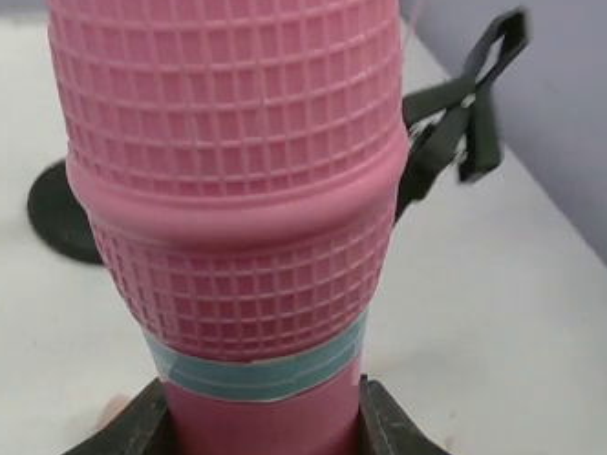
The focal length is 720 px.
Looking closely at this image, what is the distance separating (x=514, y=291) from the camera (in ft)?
2.397

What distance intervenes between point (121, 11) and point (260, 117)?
1.8cm

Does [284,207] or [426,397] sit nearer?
[284,207]

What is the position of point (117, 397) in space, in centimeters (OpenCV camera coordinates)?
(-13.2, 12.1, 49.9)

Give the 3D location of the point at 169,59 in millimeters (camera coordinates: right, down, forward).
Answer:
(-14, -18, 79)

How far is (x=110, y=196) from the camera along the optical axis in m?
0.089

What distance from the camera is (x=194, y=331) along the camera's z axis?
0.098m

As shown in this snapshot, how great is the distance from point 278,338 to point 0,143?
1.908 feet

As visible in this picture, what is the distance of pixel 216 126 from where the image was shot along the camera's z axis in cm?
8.1

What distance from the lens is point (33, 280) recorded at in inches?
21.23

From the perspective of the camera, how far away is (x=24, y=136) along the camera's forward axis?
2.066ft

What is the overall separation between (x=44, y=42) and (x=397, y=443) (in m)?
0.703

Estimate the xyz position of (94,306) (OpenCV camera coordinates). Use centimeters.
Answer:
(-16.0, 6.0, 54.4)

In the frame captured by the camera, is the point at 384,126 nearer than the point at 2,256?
Yes

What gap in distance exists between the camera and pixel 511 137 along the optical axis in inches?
37.15

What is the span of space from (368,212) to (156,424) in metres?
0.050

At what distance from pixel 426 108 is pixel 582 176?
0.628m

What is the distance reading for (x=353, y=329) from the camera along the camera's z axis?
0.109 metres

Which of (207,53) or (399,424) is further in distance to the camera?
(399,424)

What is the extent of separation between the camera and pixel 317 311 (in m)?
0.098

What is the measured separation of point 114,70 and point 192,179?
15 mm

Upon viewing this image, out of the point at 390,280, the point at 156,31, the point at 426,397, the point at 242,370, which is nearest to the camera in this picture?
the point at 156,31

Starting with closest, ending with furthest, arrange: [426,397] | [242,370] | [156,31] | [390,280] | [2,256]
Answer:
[156,31] → [242,370] → [2,256] → [426,397] → [390,280]
